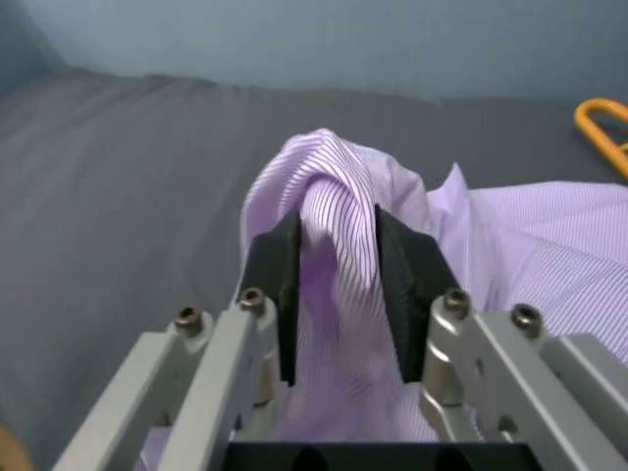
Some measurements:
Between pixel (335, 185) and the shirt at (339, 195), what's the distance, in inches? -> 0.2 in
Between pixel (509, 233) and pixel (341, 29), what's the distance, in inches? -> 15.2 in
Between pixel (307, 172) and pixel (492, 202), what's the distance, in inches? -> 9.1 in
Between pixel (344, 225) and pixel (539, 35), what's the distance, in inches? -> 17.3 in
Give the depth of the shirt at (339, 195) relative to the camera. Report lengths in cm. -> 15.0 cm
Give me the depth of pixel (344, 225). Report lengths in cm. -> 14.6 cm
